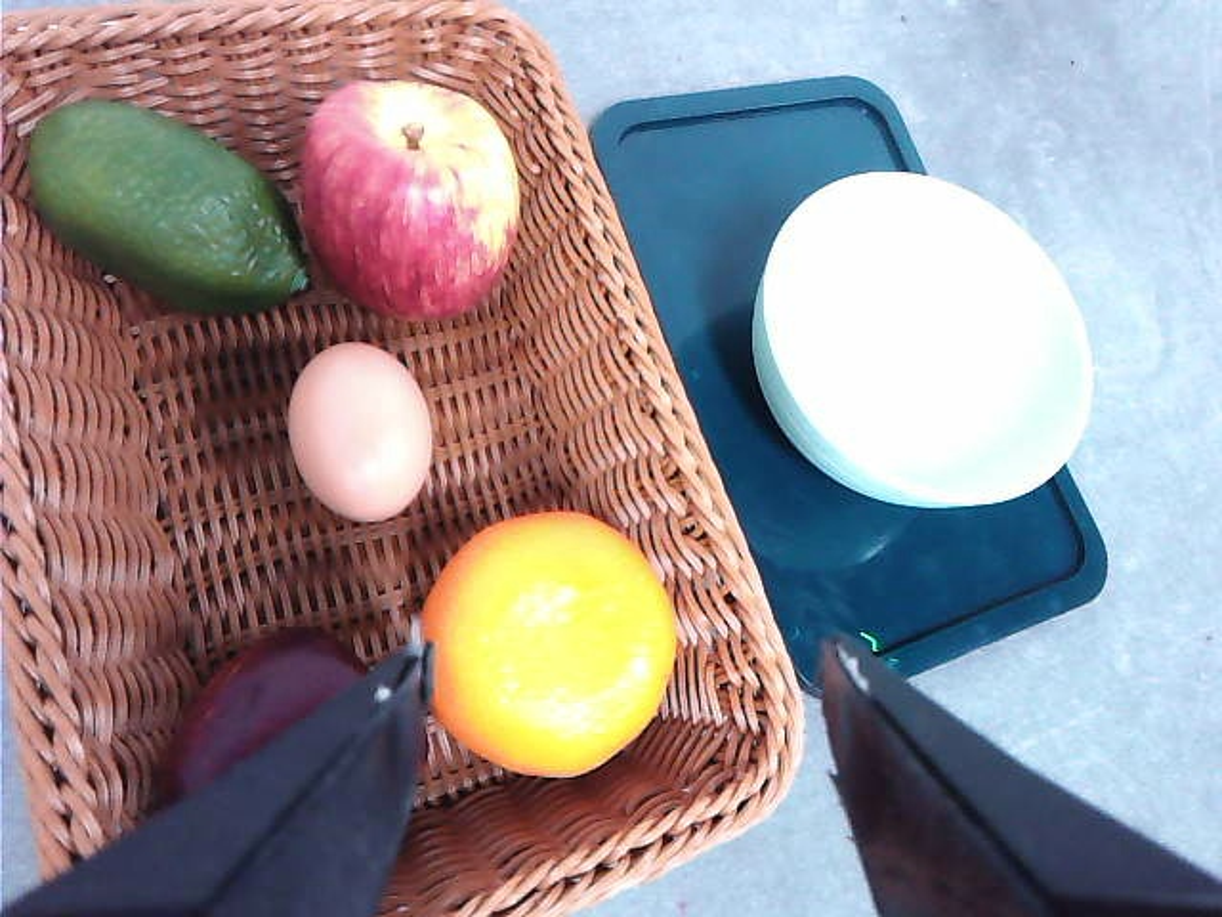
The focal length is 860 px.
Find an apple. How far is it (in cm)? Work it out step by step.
Location: (409, 193)
Opposite edges: (411, 83), (411, 318)
Size in the image = 318 − 83 = 235 px
Actual size ≈ 7.6 cm
Depth = focal length × actual size ÷ size in the image = 860 × 7.6 ÷ 235 = 27.8 cm
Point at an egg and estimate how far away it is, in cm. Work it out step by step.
Location: (358, 430)
Opposite edges: (338, 344), (382, 520)
Size in the image = √((382 − 338)² + (520 − 344)²) = 181 px
Actual size ≈ 5.9 cm
Depth = focal length × actual size ÷ size in the image = 860 × 5.9 ÷ 181 = 28.0 cm
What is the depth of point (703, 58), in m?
0.422
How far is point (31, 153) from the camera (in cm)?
26.2
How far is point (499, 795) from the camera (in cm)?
27.8
